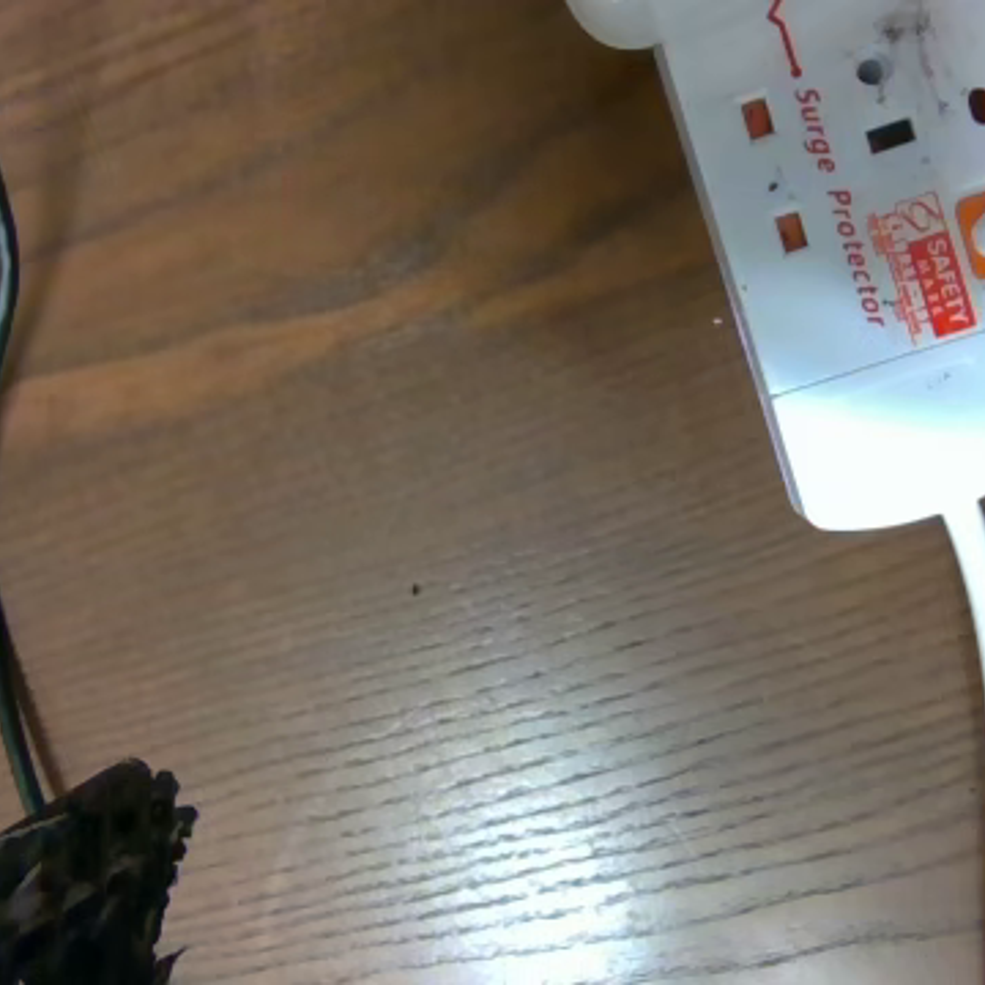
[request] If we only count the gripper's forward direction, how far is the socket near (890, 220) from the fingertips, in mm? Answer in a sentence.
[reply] For the fingertips to be even with the socket near (890, 220), the arm must advance 100 mm.
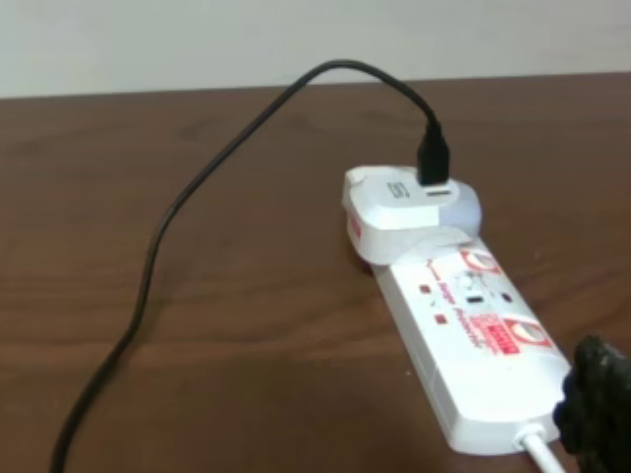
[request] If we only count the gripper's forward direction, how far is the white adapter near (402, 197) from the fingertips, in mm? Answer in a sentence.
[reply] For the fingertips to be even with the white adapter near (402, 197), the arm must advance 251 mm.
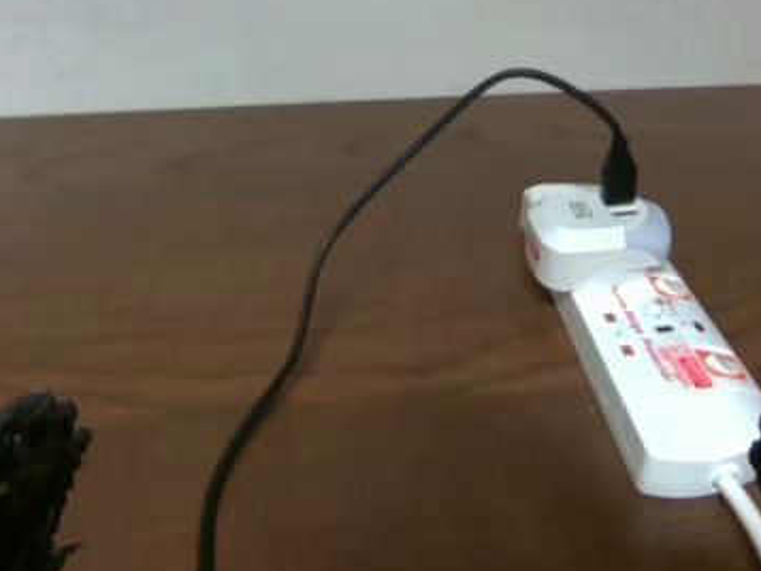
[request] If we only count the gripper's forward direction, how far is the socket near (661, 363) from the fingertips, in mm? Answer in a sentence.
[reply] For the fingertips to be even with the socket near (661, 363), the arm must advance 167 mm.
